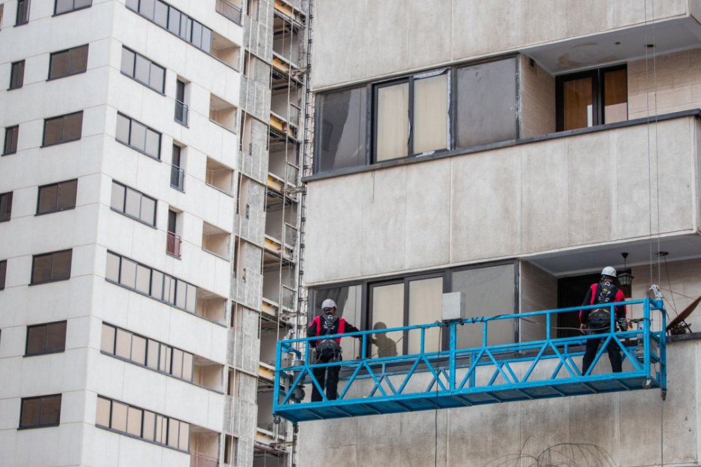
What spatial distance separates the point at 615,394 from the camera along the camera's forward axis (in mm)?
27478

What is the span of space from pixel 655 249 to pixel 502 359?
3420 millimetres

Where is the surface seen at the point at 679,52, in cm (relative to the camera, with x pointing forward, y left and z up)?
(3022, -631, 347)

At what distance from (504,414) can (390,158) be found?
20.1 feet

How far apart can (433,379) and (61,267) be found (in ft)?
171

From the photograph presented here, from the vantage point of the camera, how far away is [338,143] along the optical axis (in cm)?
3257

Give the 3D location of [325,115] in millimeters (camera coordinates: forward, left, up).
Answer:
(33014, 516, 2474)

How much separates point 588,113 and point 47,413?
49744 millimetres

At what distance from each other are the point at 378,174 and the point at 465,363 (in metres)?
4.55

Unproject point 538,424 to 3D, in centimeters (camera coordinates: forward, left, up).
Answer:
(2818, -337, -343)

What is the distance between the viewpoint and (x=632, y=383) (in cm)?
2673

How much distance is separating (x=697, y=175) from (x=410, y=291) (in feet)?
20.1

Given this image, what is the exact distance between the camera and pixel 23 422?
249 ft

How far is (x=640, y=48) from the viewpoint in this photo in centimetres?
3033

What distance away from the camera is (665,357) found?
26911mm

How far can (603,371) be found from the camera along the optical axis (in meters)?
27.9

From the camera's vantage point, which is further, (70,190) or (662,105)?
(70,190)

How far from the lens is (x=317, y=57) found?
33.6 metres

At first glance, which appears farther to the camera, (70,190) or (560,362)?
(70,190)

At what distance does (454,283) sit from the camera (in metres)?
30.1
